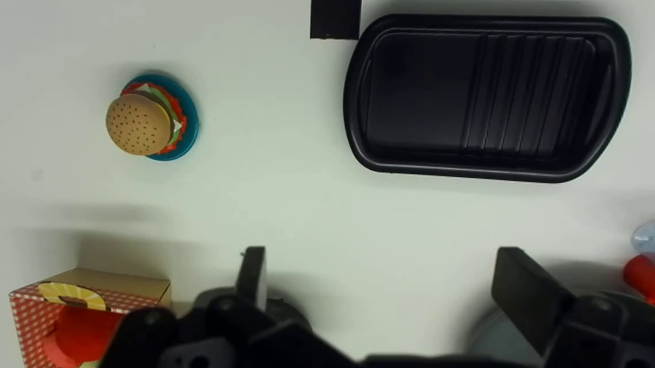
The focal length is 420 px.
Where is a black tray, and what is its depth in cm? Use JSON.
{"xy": [416, 91], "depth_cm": 44.1}
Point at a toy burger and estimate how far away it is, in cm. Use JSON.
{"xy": [138, 124], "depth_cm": 44.1}
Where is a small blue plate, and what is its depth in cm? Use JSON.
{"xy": [189, 128], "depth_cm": 48.9}
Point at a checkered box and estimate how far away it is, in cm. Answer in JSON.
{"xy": [28, 333], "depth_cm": 53.7}
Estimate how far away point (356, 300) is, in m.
0.553
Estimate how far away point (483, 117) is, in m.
0.442
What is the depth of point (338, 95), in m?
0.460
